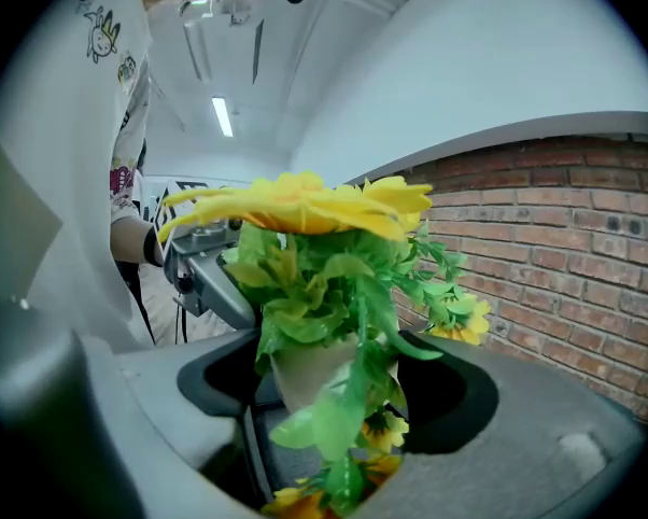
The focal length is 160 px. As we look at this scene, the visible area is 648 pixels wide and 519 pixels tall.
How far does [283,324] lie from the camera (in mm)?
69

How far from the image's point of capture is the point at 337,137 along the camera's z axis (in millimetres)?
1162

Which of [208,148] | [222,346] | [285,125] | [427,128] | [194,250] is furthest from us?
[208,148]

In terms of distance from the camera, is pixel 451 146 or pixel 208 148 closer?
pixel 451 146

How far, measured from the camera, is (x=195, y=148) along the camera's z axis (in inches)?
106.88

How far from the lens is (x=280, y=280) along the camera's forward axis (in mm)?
74

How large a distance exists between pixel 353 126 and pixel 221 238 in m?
1.213

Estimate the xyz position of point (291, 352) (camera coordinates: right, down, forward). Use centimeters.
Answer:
(-1.5, 4.3, 7.0)

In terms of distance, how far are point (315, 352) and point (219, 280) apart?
10.4cm

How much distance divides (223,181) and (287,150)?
5.602 feet

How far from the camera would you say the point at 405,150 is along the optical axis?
0.547 m

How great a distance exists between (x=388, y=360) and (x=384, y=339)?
0.011 metres

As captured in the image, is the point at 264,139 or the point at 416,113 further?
the point at 264,139

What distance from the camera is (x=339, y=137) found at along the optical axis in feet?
3.675

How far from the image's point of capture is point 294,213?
2.39 inches

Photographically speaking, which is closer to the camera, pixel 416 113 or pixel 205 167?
pixel 416 113

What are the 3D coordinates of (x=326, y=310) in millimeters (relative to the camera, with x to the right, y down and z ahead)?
(1, 23, 72)

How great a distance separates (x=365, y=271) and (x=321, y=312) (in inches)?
1.06

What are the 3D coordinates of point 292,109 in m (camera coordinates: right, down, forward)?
(-0.552, -2.480, 2.083)

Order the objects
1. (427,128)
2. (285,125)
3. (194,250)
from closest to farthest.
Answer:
1. (194,250)
2. (427,128)
3. (285,125)

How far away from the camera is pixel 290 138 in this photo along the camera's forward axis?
9.769ft

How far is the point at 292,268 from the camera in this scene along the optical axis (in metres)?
0.072

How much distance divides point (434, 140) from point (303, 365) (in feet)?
2.296
